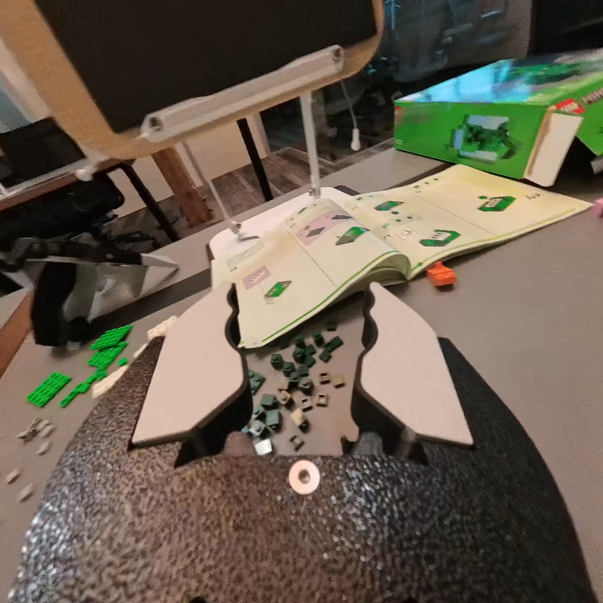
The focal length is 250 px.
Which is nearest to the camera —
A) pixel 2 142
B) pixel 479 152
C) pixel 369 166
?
pixel 479 152

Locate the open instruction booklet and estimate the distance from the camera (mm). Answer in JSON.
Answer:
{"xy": [358, 235], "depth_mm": 249}

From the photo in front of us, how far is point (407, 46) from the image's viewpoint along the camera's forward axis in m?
2.676

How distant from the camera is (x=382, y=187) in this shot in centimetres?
39.6

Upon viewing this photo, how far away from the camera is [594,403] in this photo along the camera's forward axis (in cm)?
14.0

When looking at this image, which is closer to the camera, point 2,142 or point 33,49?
point 33,49

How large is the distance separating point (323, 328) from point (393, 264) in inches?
3.40

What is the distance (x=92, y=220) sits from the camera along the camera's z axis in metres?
1.349

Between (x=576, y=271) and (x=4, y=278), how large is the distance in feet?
8.257

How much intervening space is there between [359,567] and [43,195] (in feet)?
5.925

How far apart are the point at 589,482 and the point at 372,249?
7.29 inches

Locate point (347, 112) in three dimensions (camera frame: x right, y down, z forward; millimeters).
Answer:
(473, -1950, 2616)

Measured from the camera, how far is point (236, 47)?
23.6 centimetres

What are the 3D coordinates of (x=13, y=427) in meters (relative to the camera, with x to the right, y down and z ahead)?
(-0.273, 0.119, 0.240)

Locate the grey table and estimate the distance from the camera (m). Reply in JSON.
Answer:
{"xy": [489, 359], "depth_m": 0.171}

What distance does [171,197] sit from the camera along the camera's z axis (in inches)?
130.59

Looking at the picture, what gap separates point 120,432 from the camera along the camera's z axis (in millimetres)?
60

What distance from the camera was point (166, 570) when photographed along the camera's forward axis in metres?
0.039

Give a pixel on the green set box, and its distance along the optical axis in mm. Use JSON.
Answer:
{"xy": [489, 124], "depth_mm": 310}

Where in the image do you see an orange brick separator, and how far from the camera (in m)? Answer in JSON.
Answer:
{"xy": [440, 275], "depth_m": 0.219}
